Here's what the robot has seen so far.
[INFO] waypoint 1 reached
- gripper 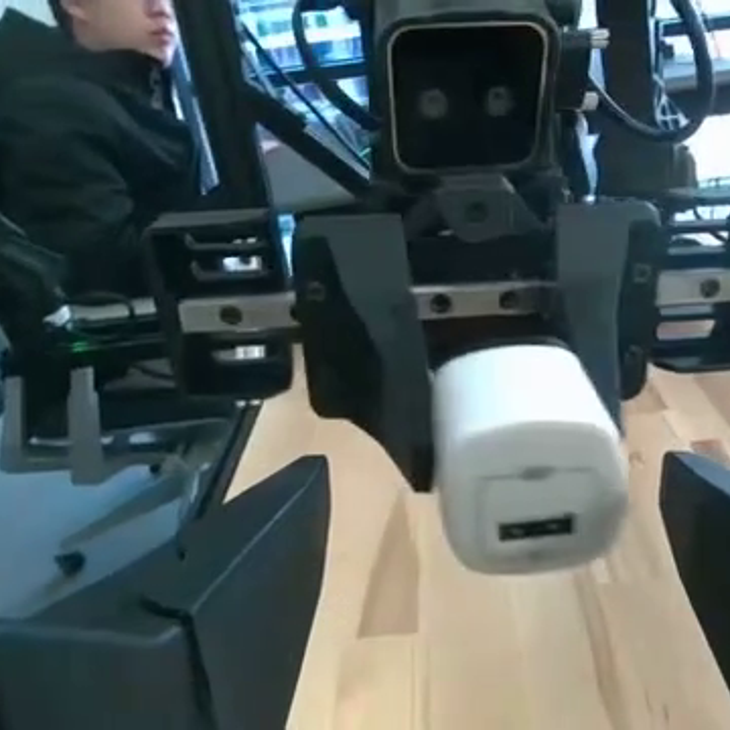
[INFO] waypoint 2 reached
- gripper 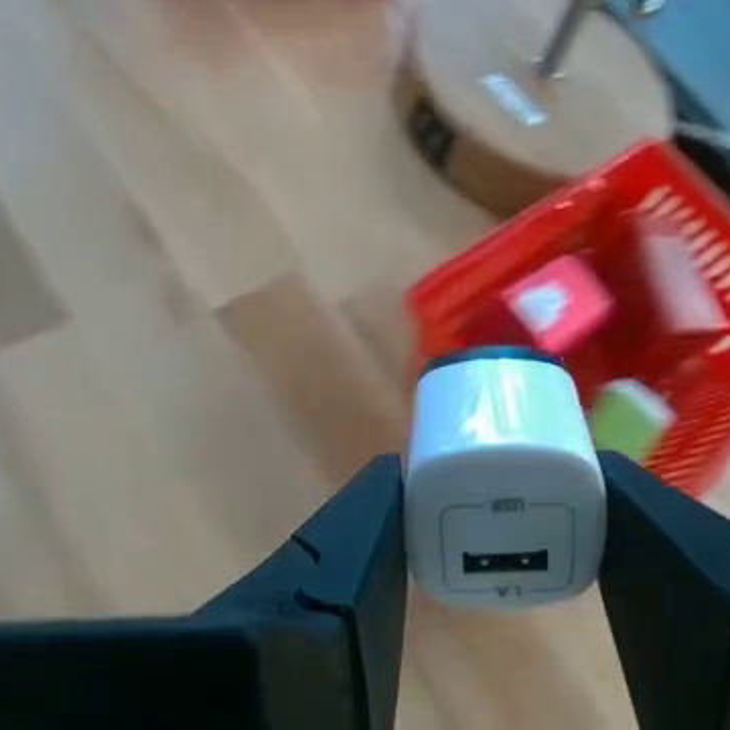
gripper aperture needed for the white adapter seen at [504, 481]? 2.7 centimetres.
